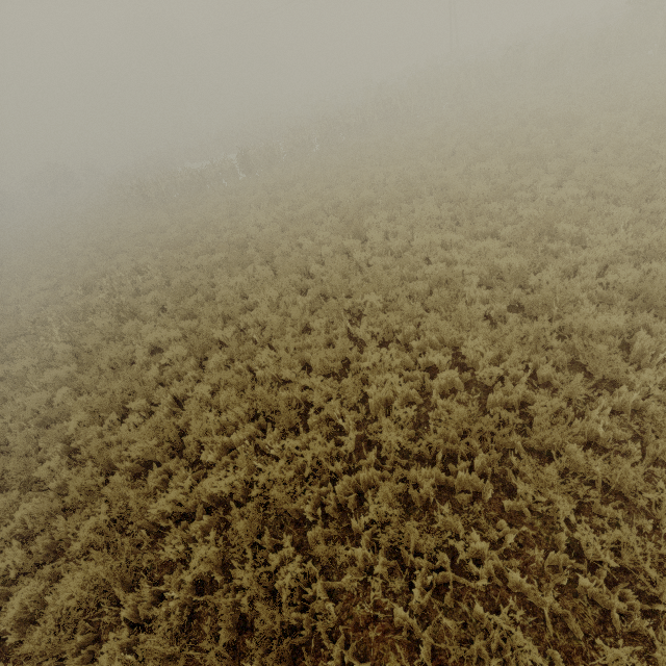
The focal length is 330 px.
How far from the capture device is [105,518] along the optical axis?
5.02 m

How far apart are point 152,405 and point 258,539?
4.54 metres

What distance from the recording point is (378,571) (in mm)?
3803

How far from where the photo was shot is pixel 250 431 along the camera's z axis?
5.87 meters

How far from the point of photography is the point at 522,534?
158 inches

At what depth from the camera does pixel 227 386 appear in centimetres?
680

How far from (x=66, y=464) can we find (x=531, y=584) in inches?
323

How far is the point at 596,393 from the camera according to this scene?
466cm

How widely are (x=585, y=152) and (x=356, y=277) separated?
8593mm

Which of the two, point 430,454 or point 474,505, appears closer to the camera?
point 474,505

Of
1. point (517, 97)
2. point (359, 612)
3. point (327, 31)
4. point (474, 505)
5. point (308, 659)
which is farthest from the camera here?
point (327, 31)

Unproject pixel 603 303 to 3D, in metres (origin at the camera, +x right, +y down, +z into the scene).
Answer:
(5.08, -0.56, 6.27)

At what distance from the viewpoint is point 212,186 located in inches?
866

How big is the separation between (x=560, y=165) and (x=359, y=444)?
1091cm

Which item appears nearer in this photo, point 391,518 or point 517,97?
point 391,518

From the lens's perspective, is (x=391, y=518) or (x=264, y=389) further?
(x=264, y=389)

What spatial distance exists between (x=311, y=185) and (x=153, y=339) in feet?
34.9

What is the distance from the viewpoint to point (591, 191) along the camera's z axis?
9094 millimetres

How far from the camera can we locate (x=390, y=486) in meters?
4.55

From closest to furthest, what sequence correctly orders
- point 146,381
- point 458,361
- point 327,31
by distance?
point 458,361, point 146,381, point 327,31

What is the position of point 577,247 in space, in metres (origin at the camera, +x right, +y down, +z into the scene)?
(5.47, -1.93, 7.47)
